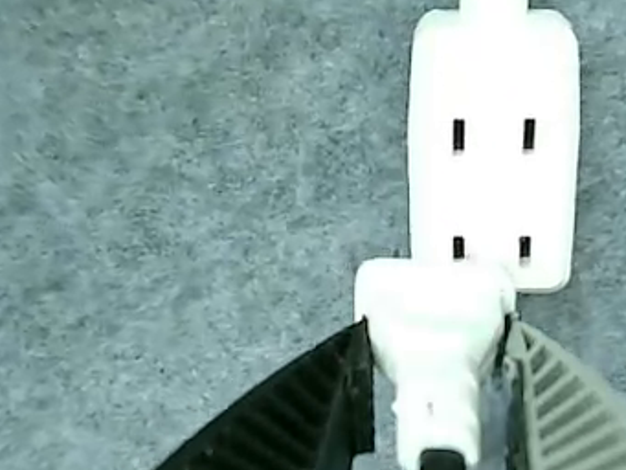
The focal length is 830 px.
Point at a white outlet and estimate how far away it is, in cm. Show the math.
Pixel: (494, 142)
Opposite edges: (408, 131), (579, 131)
Span in pixels = 579 - 408 = 171 px
Physical span ~ 3.0 cm
Depth = focal length * physical span / span in pixels = 830 * 3.0 / 171 = 14.6 cm
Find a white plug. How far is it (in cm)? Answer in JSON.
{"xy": [428, 335], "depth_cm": 12.8}
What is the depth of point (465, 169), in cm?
14.5
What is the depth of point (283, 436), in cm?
10.4
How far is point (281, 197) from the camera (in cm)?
17.3
